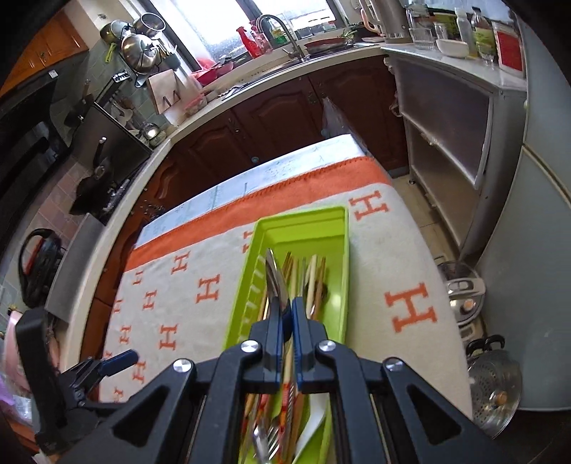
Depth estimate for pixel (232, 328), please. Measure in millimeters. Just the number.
209
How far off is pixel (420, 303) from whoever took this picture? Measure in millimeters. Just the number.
184
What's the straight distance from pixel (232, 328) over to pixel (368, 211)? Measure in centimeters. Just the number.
22.0
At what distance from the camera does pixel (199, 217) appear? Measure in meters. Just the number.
0.451
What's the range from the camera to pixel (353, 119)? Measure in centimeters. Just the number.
85.4
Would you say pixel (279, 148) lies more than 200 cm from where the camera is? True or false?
False.
